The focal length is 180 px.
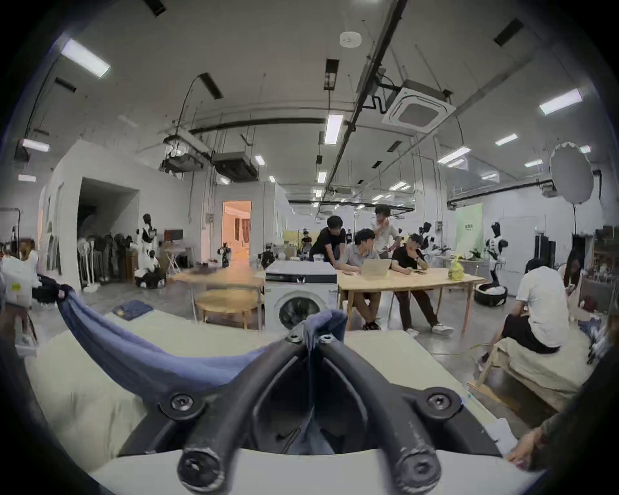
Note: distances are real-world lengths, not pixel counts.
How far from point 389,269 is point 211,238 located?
6051 mm

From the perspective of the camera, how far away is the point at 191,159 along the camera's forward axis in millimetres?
4399

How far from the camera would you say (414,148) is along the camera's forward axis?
4774 millimetres

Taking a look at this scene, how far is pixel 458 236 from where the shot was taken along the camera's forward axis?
3904 mm

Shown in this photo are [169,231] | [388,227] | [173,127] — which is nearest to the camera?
[388,227]

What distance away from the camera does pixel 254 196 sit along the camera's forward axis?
6169 millimetres

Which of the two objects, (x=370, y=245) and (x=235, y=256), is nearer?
(x=370, y=245)

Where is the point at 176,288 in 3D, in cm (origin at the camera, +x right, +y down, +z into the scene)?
(-279.4, 85.0, 315.6)

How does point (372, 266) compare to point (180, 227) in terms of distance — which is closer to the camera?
point (372, 266)

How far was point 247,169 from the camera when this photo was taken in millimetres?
5246

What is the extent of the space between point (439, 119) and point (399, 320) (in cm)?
339.2

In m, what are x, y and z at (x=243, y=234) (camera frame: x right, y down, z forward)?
(-2.448, -0.487, 6.492)

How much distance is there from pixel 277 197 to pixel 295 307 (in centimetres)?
576.7

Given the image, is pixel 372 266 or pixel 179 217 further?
pixel 179 217

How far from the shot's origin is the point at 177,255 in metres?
4.448

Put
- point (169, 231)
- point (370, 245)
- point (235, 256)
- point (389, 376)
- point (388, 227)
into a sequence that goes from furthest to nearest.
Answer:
point (235, 256) → point (169, 231) → point (388, 227) → point (370, 245) → point (389, 376)

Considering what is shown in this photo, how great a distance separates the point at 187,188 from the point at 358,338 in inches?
266.88

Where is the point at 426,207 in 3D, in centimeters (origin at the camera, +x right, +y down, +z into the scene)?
(398.3, -137.6, 537.0)

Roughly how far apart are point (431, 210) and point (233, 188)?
7065 mm

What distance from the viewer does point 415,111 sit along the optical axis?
211.4 centimetres

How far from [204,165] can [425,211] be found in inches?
304.51

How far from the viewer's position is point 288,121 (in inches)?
131.37

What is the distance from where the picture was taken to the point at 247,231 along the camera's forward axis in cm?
647.2
